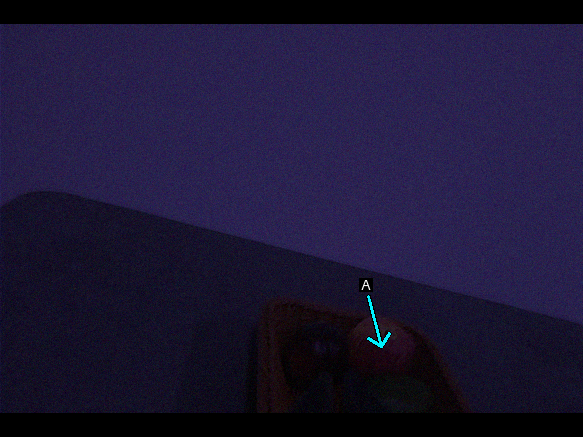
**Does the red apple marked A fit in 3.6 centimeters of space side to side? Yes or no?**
no

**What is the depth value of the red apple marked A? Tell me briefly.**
About 45.0 centimeters from the camera.

